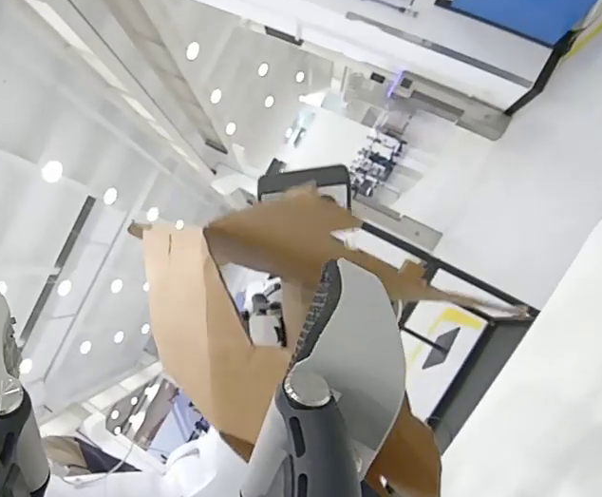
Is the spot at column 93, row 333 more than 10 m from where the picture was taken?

No.

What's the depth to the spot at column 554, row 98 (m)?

Approx. 3.68 m.

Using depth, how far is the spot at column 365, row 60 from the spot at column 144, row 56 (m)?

Approx. 2.15 m.

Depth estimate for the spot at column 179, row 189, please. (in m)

Approx. 5.82 m.

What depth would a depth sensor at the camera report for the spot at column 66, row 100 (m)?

Approx. 3.73 m.

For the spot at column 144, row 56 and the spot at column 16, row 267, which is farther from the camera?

The spot at column 144, row 56.

